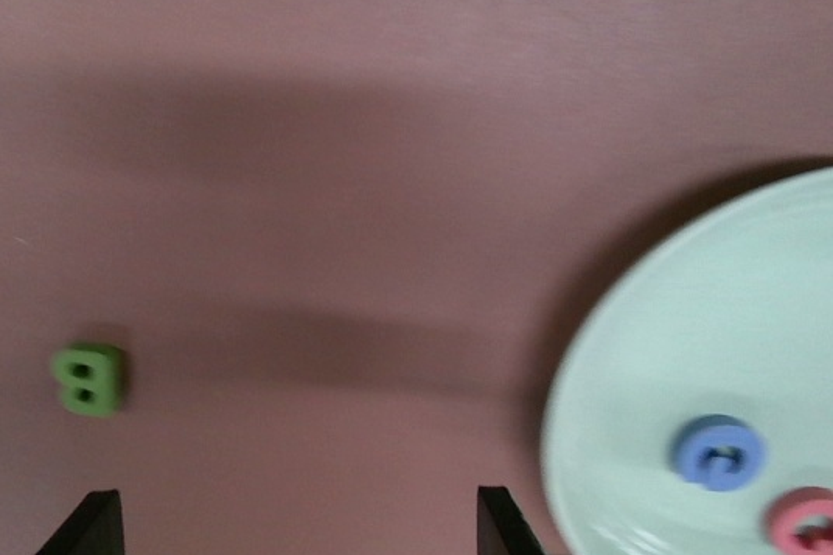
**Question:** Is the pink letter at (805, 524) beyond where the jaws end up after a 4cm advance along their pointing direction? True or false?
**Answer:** True.

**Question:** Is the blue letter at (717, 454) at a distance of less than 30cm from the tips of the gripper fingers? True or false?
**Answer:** True.

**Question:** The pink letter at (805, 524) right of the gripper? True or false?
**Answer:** True.

